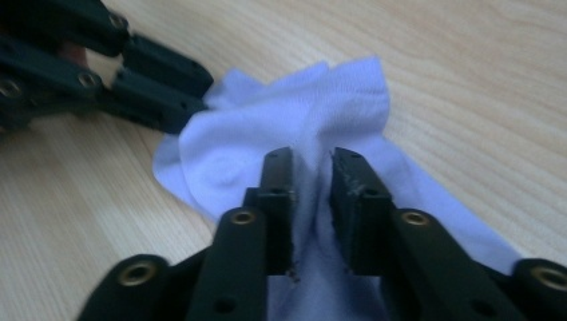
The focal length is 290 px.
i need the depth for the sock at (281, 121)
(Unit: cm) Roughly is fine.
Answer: Approximately 10 cm.
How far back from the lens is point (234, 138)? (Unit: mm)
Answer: It's 109 mm away.
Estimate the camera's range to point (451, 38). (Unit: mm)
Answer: Looks like 155 mm.
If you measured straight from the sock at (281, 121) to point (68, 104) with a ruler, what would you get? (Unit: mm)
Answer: They're about 81 mm apart.
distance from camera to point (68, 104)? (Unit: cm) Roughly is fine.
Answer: Point (68, 104) sits about 11 cm away.
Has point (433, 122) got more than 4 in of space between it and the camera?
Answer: yep
